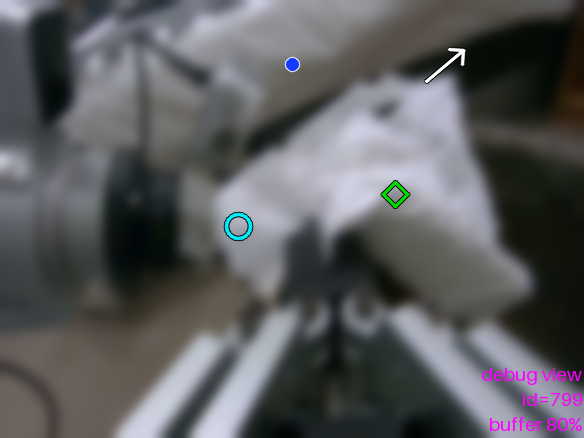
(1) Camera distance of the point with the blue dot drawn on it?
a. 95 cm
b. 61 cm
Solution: b. 61 cm
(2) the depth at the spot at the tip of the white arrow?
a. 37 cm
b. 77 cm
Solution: b. 77 cm
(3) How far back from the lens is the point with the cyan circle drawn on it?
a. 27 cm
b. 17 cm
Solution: b. 17 cm
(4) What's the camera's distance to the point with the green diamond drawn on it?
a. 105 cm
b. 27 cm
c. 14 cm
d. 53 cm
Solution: c. 14 cm
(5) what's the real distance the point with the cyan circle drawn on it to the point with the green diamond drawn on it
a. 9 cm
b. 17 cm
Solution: a. 9 cm
